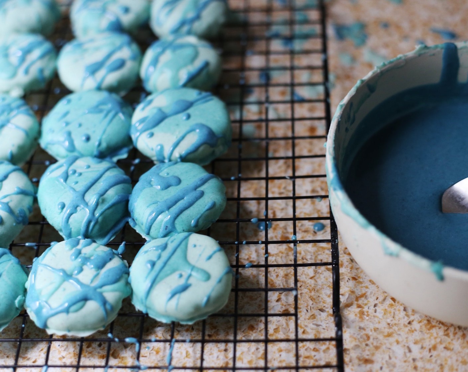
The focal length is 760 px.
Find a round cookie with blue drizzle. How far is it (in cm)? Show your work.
Location: (76, 287)
Edge pixels: (28, 313), (126, 262)
Apparent size = √((126 − 28)² + (313 − 262)²) = 110 px
Real size ≈ 4.7 cm
Depth = focal length × real size / apparent size = 760 × 4.7 / 110 = 32.5 cm
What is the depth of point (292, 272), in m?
0.35
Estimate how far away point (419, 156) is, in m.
0.35
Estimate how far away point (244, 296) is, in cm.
34.5
